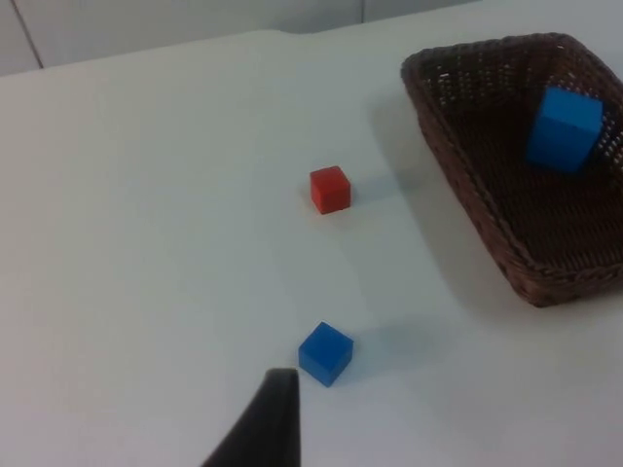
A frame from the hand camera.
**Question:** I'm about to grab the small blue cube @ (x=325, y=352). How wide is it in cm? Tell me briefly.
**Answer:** Maybe 3.5 cm.

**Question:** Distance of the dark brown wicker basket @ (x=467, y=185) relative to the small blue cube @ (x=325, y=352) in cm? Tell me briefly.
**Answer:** My estimate is 17.8 cm.

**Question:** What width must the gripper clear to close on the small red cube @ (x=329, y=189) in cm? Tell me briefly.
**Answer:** 4.0 cm, roughly.

